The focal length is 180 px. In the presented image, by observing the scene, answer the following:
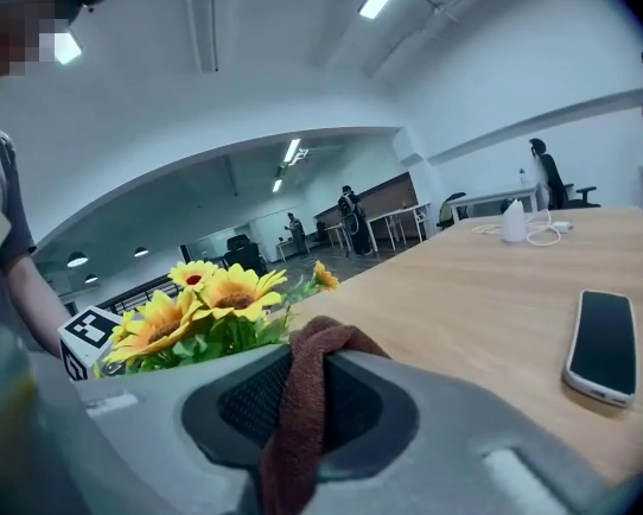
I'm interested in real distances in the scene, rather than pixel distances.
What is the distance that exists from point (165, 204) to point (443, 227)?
6.06m

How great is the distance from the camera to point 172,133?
136.3 cm

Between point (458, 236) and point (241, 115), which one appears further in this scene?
point (241, 115)

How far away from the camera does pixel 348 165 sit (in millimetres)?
4352

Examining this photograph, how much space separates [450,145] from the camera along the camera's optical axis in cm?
215.9

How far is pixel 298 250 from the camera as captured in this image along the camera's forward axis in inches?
188.54

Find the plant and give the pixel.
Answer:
[209, 306]

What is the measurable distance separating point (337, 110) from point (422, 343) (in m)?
2.82

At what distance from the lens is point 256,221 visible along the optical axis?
444.6 centimetres

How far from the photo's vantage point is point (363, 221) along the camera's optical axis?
3.69m

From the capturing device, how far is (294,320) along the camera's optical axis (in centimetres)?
38.0

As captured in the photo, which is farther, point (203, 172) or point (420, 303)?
point (203, 172)

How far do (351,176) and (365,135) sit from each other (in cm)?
112.7

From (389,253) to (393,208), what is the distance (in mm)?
1095

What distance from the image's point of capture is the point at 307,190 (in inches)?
189.25

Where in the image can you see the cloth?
(294,426)

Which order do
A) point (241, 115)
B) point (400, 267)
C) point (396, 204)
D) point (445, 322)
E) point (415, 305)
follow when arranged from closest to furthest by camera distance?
1. point (445, 322)
2. point (415, 305)
3. point (400, 267)
4. point (241, 115)
5. point (396, 204)

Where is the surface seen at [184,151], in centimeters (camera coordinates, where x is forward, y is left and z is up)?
(144.9, 146.3, 116.1)

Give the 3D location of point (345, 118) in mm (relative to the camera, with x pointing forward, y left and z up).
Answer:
(2117, -370, 1928)
